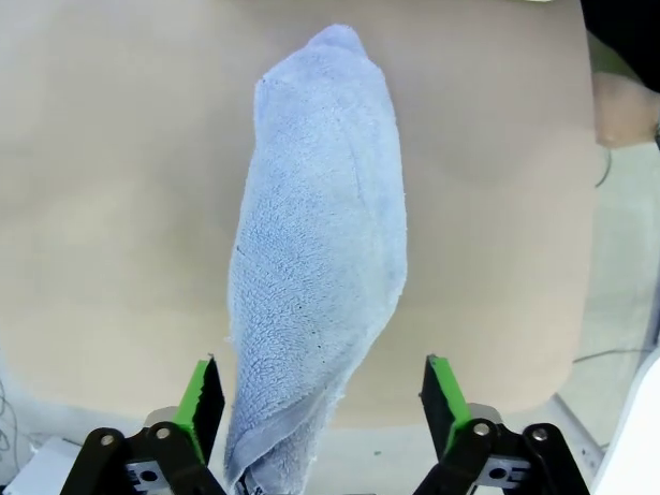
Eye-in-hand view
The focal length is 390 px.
Ranking the spot at <474, 259> and the spot at <253, 242> by depth, the farther comes out as the spot at <474, 259>.
The distance from the camera to the spot at <253, 247> is 15.8 cm.
Measured from the camera, the spot at <57, 220> is 28.2 cm away.
Looking through the camera, the spot at <71, 405> is about 32.6 cm away.
The spot at <45, 166> has a depth from the camera of 27.2 cm.
The camera is separated from the spot at <353, 406> by 30.9 cm.
